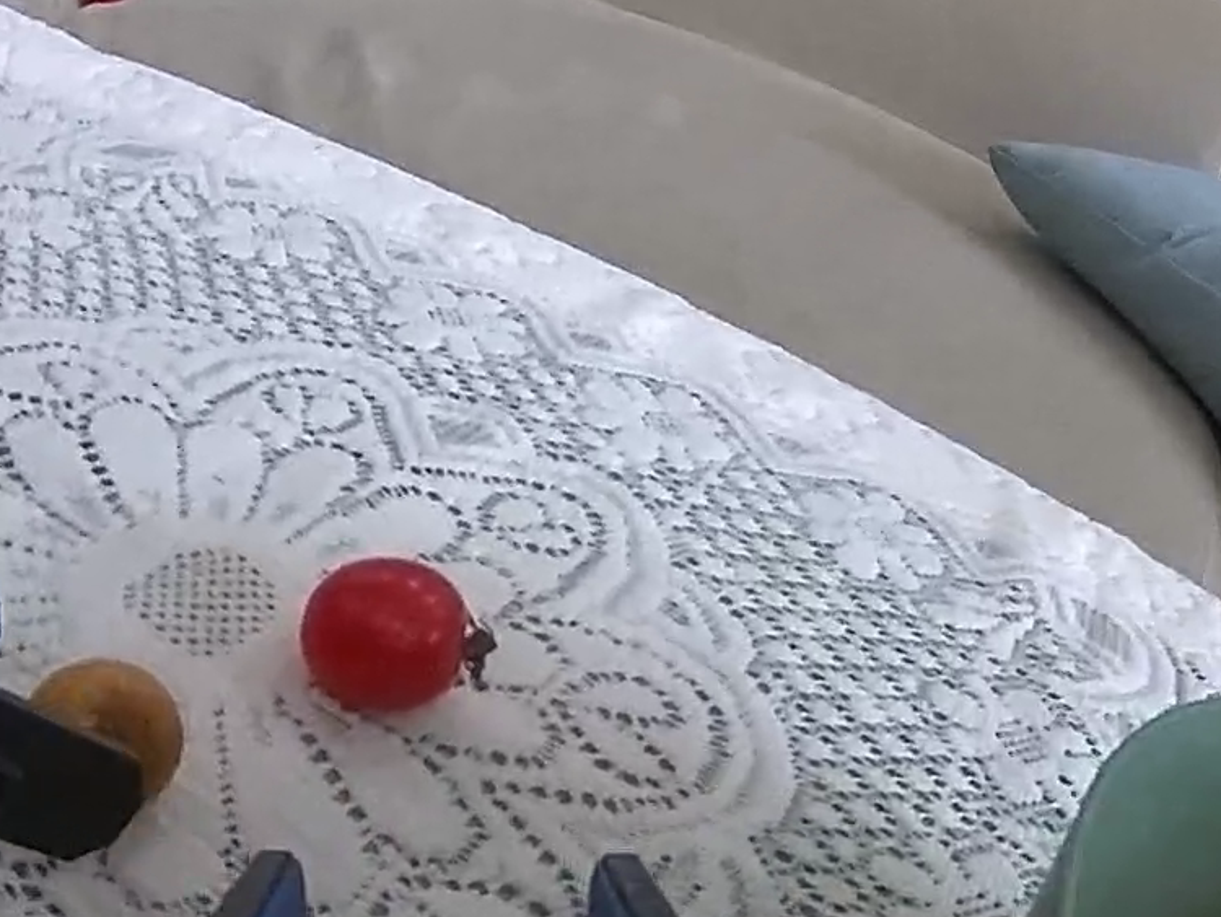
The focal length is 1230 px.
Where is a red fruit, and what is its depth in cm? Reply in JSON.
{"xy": [385, 631], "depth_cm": 23.2}
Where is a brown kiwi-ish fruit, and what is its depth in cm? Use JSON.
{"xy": [105, 697], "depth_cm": 18.8}
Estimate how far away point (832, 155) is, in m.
0.687
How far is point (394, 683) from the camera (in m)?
0.234
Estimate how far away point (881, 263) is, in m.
0.575
